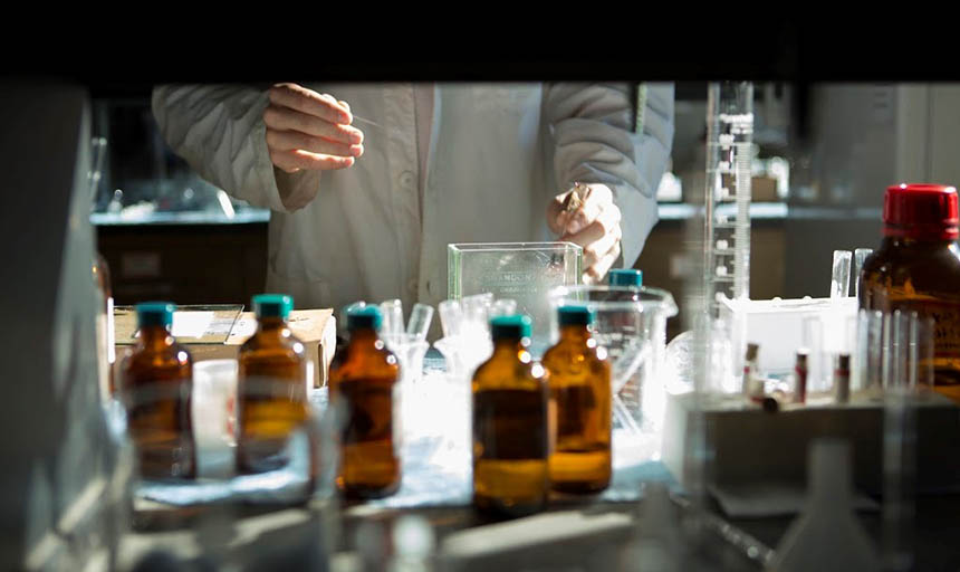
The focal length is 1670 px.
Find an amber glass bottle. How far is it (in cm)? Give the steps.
Location: (510, 425)
Edges: (510, 317), (510, 514)
Apparent span = 514 − 317 = 197 px
Real span ≈ 14.1 cm
Depth = focal length × real span / apparent span = 1670 × 14.1 / 197 = 119.5 cm
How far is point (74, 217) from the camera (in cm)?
113.1
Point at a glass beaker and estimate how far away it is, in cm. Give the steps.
Location: (629, 344)
Edges: (606, 286), (660, 429)
Apparent span = √((660 − 606)² + (429 − 286)²) = 153 px
Real span ≈ 12.4 cm
Depth = focal length × real span / apparent span = 1670 × 12.4 / 153 = 135.3 cm
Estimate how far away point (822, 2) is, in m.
1.057
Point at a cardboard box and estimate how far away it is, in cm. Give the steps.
Location: (234, 332)
Edges: (114, 325), (335, 339)
Apparent span = √((335 − 114)² + (339 − 325)²) = 221 px
Real span ≈ 20.7 cm
Depth = focal length × real span / apparent span = 1670 × 20.7 / 221 = 156.4 cm
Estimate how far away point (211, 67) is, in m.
1.065
